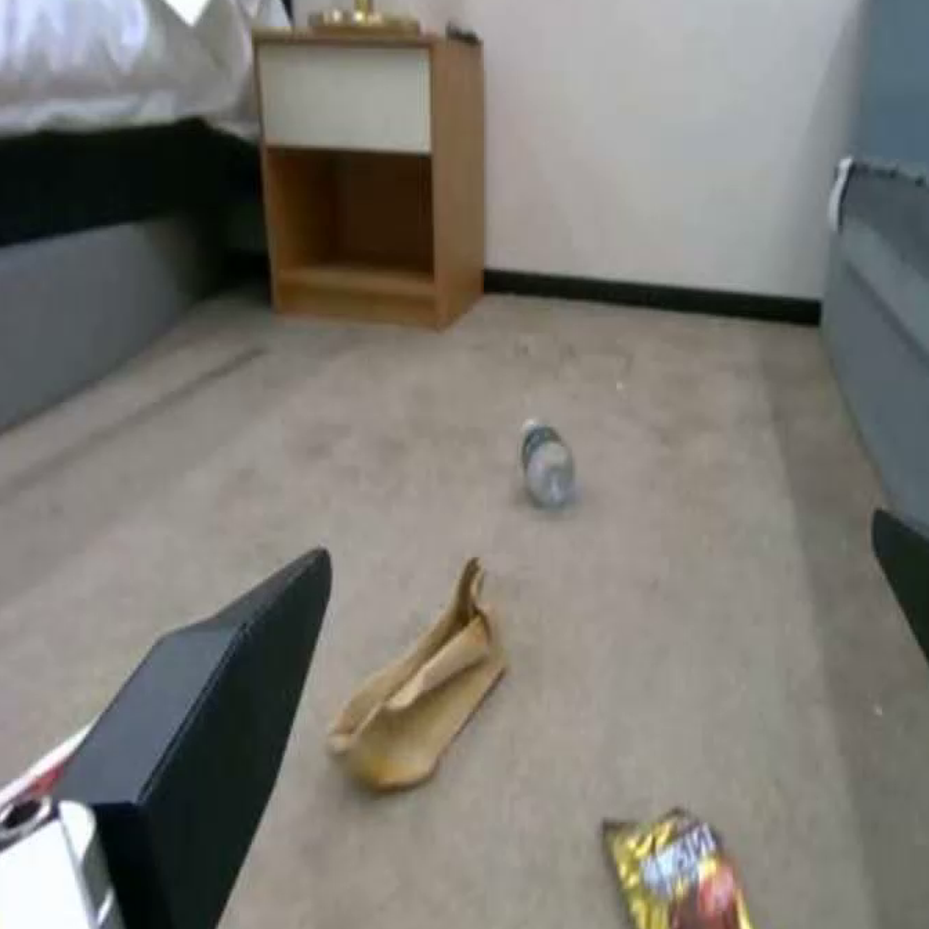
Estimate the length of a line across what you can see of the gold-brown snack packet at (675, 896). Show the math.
Actual size: about 7.1 cm
Opposite edges: (631, 913), (736, 874)
Apparent size = sqrt((736 - 631)^2 + (913 - 874)^2) = 112 px
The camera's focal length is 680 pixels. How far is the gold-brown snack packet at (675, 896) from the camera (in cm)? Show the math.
Distance = focal length * actual size / apparent size = 680 * 7.1 / 112 = 43.1 cm
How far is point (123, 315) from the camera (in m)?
1.203
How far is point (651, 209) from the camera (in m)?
1.606
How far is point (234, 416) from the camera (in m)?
1.045
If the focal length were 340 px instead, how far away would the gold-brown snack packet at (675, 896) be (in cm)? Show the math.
Distance = focal length * actual size / apparent size = 340 * 7.1 / 112 = 21.6 cm
